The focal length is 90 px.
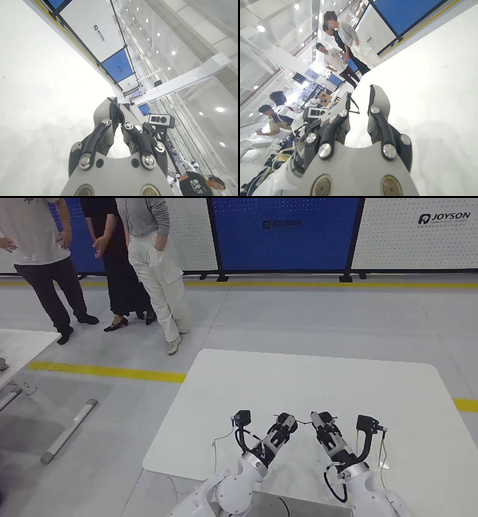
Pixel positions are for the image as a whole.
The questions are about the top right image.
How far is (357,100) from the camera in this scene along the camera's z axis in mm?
529

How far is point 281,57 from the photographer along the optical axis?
3852 millimetres

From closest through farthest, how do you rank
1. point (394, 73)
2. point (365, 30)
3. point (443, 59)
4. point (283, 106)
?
point (443, 59), point (394, 73), point (283, 106), point (365, 30)

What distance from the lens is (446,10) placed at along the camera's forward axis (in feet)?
4.41

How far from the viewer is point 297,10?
3.20m

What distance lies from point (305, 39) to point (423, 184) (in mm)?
6191

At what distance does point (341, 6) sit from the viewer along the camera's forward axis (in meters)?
4.20

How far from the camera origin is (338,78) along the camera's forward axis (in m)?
4.48

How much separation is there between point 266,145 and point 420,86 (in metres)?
5.67

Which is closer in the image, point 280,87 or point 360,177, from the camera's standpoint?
point 360,177

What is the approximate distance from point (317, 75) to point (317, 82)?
0.37 meters

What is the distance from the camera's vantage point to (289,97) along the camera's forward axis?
4388 millimetres

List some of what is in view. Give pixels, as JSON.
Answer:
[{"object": "zip tie", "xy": [357, 112]}]

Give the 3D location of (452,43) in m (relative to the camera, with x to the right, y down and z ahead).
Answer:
(0.250, -0.135, 0.230)

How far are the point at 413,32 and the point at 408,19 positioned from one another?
26.7 centimetres

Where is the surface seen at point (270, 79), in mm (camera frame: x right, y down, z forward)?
(-4479, -681, 4061)

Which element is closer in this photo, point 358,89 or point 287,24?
point 358,89

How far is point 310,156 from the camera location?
2.44 inches
